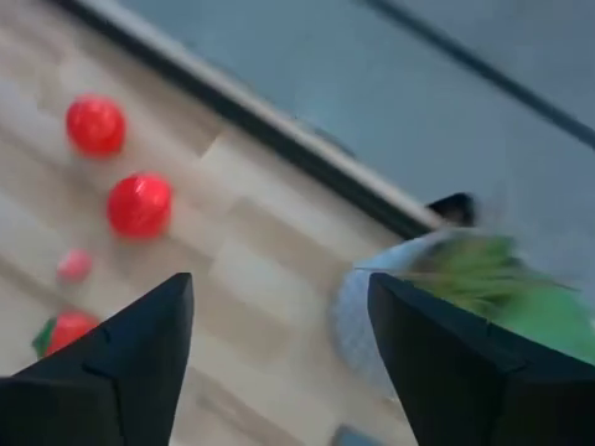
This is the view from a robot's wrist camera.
Turn the image upside down: which of the red cherry at (74, 323) or the red ball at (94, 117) would now appear higher?
Answer: The red cherry
Scanning upward from the bottom edge of the image, which of the red ball or the red cherry at (74, 323) do you hit last?
Answer: The red ball
If air were blown at the red ball from the outside inward toward the photo's middle, which way would the red ball be pushed, right or left?
Answer: Right
